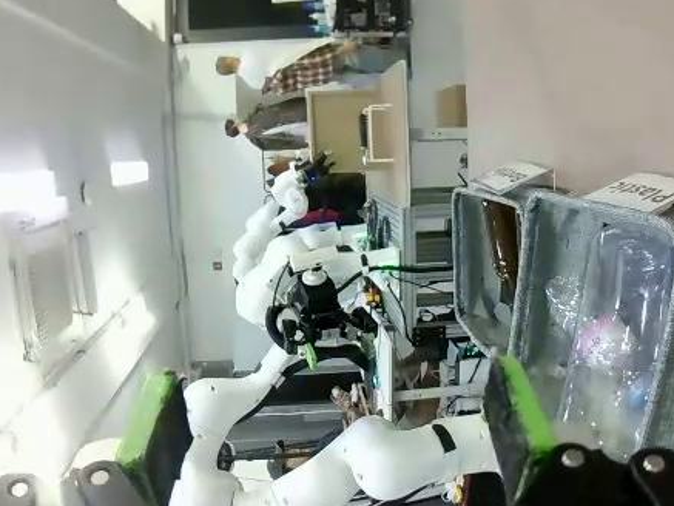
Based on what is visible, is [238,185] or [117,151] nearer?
[117,151]

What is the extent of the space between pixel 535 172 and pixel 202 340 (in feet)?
17.08

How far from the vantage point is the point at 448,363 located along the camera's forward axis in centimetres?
257.3

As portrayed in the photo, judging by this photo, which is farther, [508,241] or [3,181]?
[3,181]

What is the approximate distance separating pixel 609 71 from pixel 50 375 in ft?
9.34

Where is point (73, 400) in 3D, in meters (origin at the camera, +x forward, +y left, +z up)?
(2.800, 1.461, -0.838)

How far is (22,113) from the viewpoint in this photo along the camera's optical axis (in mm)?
2400

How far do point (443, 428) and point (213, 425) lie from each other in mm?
409

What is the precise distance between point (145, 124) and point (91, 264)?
1.59 metres

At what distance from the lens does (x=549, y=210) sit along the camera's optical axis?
0.59 meters

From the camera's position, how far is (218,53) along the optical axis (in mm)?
4831

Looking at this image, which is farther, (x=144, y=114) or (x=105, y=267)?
(x=144, y=114)

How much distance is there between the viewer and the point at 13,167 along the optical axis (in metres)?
2.32

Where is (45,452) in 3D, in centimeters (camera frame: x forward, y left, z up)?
(242.2, 145.5, -102.6)

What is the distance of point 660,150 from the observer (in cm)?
45.4

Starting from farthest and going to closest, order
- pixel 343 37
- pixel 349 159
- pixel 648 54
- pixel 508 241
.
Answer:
pixel 343 37, pixel 349 159, pixel 508 241, pixel 648 54

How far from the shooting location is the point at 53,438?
8.298ft

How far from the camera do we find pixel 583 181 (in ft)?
2.01

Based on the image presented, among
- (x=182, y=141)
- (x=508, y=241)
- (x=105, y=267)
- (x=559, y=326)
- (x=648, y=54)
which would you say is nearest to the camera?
(x=648, y=54)

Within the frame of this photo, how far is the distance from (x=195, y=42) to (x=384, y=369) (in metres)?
3.71

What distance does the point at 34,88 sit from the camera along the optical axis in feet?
8.24

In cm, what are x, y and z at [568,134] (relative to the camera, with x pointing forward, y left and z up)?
(63.8, -28.7, 14.3)

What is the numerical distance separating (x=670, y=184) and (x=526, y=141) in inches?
14.45
